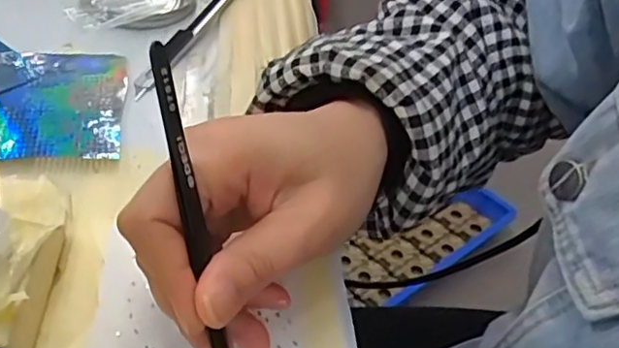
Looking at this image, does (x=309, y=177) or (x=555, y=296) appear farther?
(x=555, y=296)

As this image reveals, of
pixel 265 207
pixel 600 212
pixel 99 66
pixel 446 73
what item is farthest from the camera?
pixel 99 66

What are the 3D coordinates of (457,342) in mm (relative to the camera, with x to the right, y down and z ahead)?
(104, 124, 472)

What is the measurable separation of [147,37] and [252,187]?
0.218 meters

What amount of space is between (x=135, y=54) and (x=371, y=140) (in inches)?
7.48

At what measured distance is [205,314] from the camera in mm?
192

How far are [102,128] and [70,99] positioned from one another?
0.030 metres

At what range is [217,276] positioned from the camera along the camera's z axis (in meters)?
0.198

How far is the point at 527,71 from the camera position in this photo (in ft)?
1.183

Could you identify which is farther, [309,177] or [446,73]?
[446,73]

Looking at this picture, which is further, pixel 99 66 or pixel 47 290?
pixel 99 66

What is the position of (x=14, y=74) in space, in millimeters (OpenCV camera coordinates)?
(-167, -57, 332)

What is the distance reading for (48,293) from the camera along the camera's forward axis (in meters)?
0.244

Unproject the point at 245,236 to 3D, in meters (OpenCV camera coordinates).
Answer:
(-0.023, 0.022, 0.216)

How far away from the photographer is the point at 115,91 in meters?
0.347

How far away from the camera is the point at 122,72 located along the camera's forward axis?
1.195 feet

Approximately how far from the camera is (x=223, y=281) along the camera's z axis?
19.9 centimetres

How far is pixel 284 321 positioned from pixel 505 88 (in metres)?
0.186

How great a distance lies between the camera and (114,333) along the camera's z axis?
23.6cm

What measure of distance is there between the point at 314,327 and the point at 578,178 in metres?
0.120

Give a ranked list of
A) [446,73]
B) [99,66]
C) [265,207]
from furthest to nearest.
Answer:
[99,66]
[446,73]
[265,207]

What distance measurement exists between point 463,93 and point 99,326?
0.644ft

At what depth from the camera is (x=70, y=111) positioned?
12.75 inches
